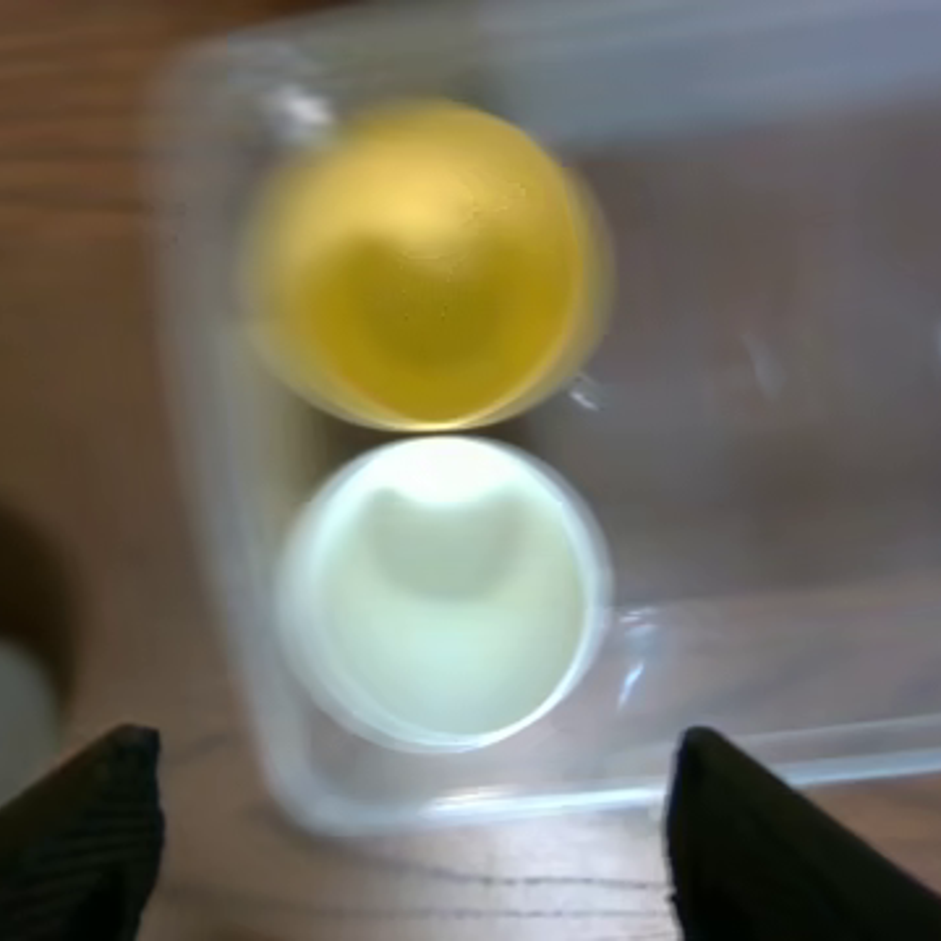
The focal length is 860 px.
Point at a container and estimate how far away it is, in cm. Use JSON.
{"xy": [879, 432], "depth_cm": 28.8}
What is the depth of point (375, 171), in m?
0.200
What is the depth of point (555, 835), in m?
0.313
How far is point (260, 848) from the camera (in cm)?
31.8
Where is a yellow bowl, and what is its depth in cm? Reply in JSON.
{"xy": [422, 249], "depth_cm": 20.6}
